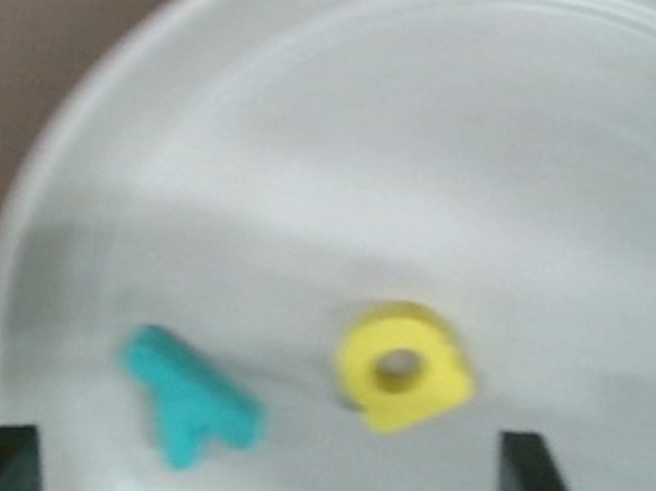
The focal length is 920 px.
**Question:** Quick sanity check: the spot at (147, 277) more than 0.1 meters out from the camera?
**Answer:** Yes

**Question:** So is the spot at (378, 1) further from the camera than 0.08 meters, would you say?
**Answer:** Yes

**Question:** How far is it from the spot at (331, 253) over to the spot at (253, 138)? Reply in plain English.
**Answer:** Going straight from the spot at (331, 253) to the spot at (253, 138) covers 0.030 meters.

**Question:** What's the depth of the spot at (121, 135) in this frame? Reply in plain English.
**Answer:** From the viewpoint of this photo, the spot at (121, 135) is 0.168 meters away.

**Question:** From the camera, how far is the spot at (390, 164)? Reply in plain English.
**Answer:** From where the picture was taken, the spot at (390, 164) is about 0.182 meters away.

